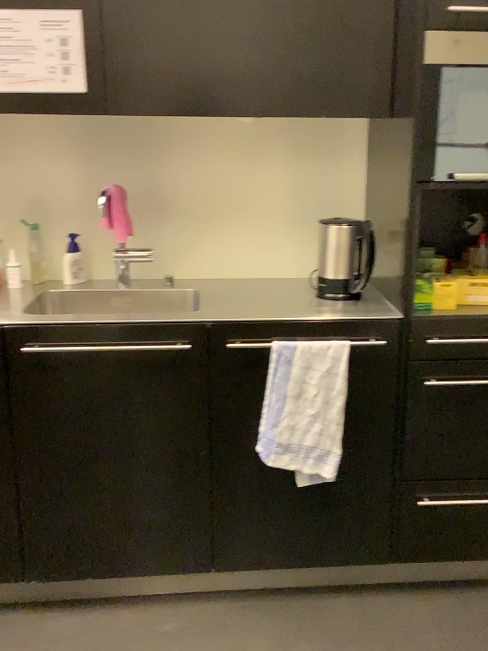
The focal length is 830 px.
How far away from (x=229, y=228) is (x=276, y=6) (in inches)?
30.5

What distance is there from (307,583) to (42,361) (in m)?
1.06

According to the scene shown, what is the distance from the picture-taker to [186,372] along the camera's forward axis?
2.33 meters

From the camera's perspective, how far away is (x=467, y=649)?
2270 millimetres

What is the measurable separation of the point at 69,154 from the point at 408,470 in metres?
1.49

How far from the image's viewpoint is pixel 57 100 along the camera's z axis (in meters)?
2.39

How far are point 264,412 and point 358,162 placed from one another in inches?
39.4

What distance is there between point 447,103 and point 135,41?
2.90ft

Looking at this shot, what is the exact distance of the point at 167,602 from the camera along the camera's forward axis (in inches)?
99.1

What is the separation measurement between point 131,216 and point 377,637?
5.10ft

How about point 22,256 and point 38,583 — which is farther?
point 22,256

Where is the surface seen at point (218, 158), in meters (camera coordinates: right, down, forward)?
(-0.09, -0.56, 2.81)

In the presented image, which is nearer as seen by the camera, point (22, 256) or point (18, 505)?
point (18, 505)

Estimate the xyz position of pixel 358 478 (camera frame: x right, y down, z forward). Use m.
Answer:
(0.34, 0.46, 2.45)

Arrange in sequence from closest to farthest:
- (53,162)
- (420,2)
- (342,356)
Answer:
(420,2), (342,356), (53,162)

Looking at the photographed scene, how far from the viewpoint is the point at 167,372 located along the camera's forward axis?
2.33 m

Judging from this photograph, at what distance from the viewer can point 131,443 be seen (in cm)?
238

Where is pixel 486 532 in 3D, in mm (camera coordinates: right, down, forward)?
(761, 650, 2541)

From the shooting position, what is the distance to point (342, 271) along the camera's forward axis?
2491mm

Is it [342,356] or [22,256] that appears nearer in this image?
[342,356]

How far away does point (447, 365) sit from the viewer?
239 cm

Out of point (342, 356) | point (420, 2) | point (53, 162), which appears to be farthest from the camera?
point (53, 162)

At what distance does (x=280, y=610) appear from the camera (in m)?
2.48
